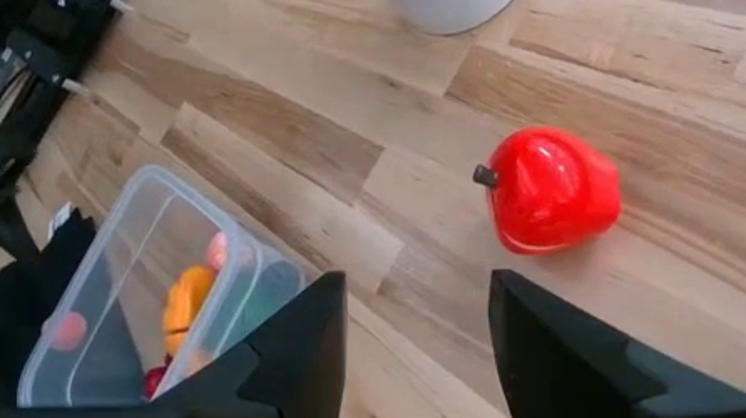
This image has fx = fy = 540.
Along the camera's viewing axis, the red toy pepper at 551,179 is 9 inches out.
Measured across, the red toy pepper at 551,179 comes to 2 inches.
